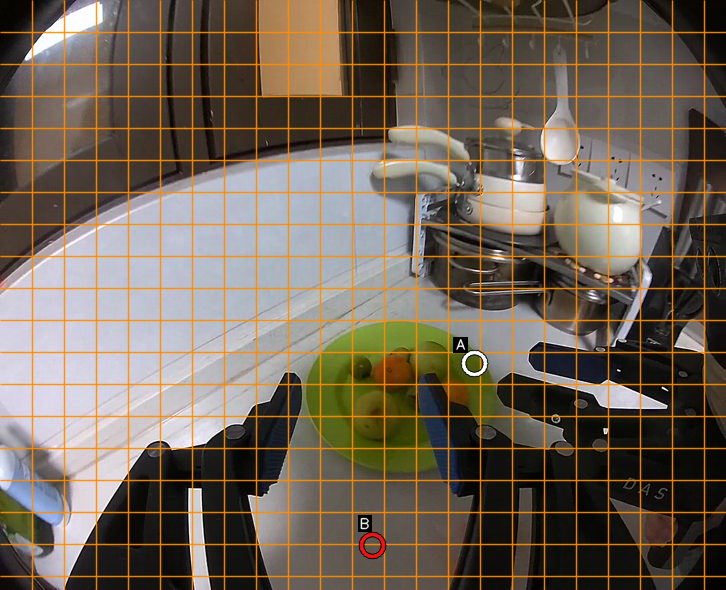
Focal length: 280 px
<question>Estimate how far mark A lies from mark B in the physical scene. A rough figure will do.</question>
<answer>approx. 10 inches</answer>
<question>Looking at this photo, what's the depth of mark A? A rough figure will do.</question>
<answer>approx. 13 inches</answer>
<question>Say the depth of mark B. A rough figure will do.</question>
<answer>approx. 7 inches</answer>
